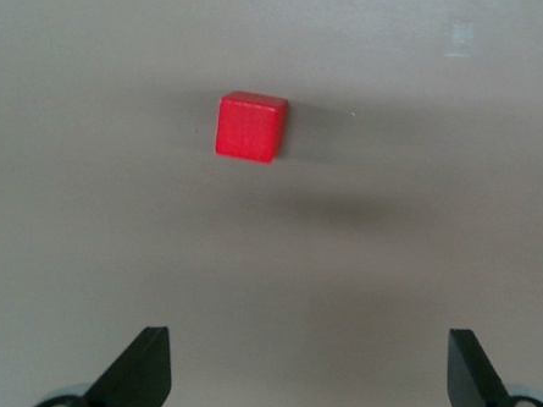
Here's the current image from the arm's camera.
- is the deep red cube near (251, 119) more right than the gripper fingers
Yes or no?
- no
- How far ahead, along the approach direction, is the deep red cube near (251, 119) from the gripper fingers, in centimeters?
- 23.0 cm
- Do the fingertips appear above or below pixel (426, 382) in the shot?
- above
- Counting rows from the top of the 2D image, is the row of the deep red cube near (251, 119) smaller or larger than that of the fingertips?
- smaller
